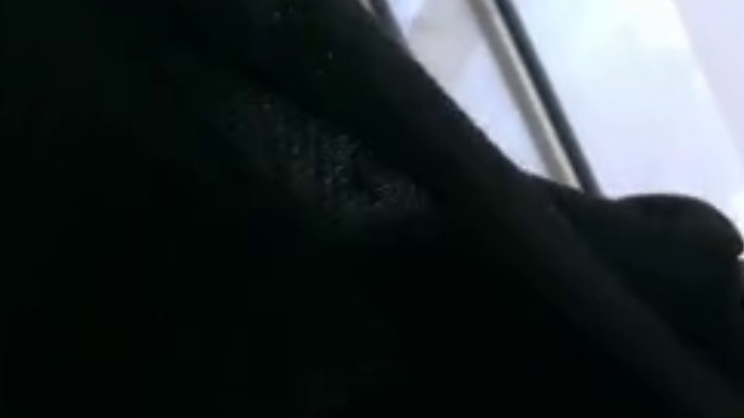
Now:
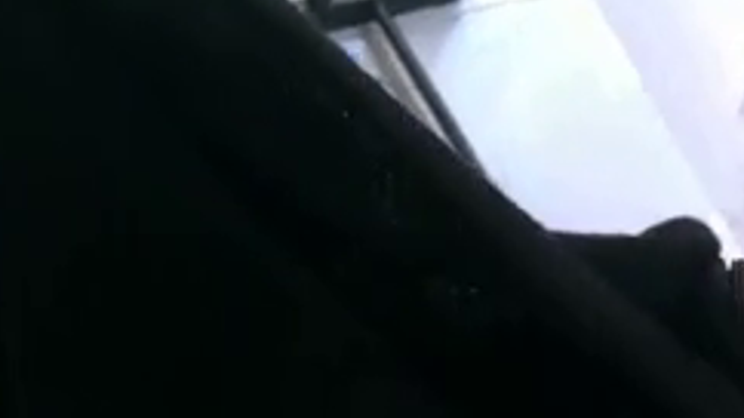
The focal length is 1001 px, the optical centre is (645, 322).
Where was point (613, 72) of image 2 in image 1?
[699, 18]
